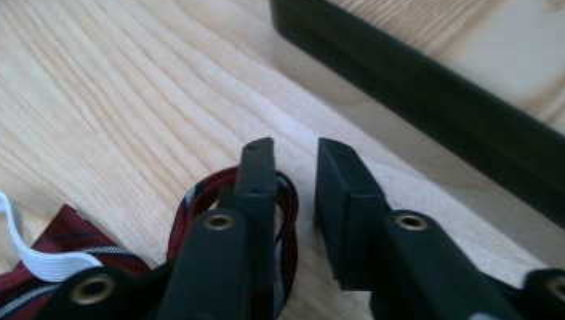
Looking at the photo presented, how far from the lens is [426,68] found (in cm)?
10.2

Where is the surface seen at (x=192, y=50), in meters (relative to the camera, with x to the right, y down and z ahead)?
(-0.040, -0.048, 0.151)

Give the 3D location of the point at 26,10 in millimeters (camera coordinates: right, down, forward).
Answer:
(-133, -78, 172)

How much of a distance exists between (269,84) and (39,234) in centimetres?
10.1

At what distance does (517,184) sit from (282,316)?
0.081 meters

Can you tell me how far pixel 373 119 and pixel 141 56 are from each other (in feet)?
0.340

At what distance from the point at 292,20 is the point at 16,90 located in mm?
125

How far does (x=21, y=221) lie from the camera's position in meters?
0.121

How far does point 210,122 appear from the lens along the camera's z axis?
134 millimetres

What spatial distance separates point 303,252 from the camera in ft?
0.351

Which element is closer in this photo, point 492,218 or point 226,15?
point 492,218

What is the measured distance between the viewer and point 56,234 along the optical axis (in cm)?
9.7

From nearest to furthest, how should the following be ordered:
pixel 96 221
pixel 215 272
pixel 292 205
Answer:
1. pixel 215 272
2. pixel 292 205
3. pixel 96 221

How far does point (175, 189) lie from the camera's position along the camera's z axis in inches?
4.82

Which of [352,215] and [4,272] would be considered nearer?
[352,215]

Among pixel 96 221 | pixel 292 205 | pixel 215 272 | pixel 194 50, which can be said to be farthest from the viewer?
pixel 194 50

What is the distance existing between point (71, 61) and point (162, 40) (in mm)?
43

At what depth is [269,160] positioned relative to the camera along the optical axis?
0.087 m

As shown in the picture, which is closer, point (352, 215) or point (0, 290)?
point (352, 215)

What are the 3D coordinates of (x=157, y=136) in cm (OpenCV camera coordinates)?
(-4.9, -0.9, 13.3)

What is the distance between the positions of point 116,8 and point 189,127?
0.085m

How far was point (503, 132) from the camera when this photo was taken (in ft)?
0.322

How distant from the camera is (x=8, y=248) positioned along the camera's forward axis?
116mm
